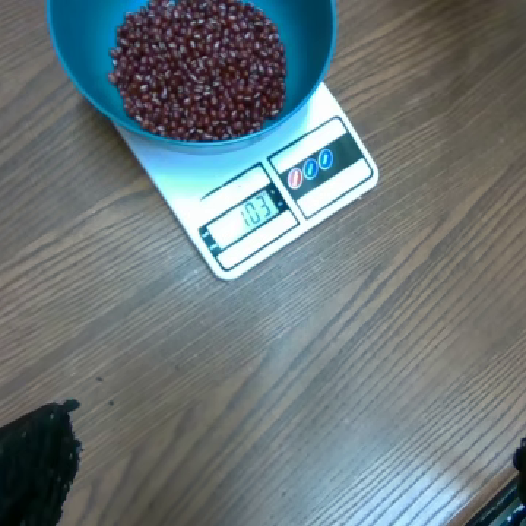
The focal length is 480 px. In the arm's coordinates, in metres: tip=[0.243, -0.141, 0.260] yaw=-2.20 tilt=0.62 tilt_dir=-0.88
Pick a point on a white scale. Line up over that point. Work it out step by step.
White scale: pixel (250, 196)
Spot straight below the gripper: (245, 358)
Error right in the image: about 0.000 m
Error up in the image: about 0.120 m
Image right, in the arm's axes = (cos(yaw), sin(yaw)) = (cos(-2.20), sin(-2.20)) = (-0.589, -0.808)
Image up, in the arm's axes = (-sin(yaw), cos(yaw)) = (0.808, -0.589)
Move = error right * image right + error up * image up = 0.000 * (-0.589, -0.808) + 0.120 * (0.808, -0.589) = (0.097, -0.071) m
Target = tip + move = (0.243, -0.141) + (0.097, -0.071) = (0.340, -0.212) m
Distance to move = sqrt(0.097^2 + (-0.071)^2) = 0.120 m
Already lined up (within 0.02 m)? 0.120 >= 0.02, so no
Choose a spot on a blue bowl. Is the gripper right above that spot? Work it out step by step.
Blue bowl: pixel (84, 21)
Spot straight below the gripper: (245, 358)
Error right in the image: about -0.110 m
Error up in the image: about 0.213 m
Image right, in the arm's axes = (cos(yaw), sin(yaw)) = (cos(-2.20), sin(-2.20)) = (-0.589, -0.808)
Image up, in the arm's axes = (-sin(yaw), cos(yaw)) = (0.808, -0.589)
Move = error right * image right + error up * image up = -0.110 * (-0.589, -0.808) + 0.213 * (0.808, -0.589) = (0.237, -0.037) m
Target = tip + move = (0.243, -0.141) + (0.237, -0.037) = (0.480, -0.178) m
Distance to move = sqrt(0.237^2 + (-0.037)^2) = 0.240 m
Lined up (within 0.02 m)? 0.240 >= 0.02, so no
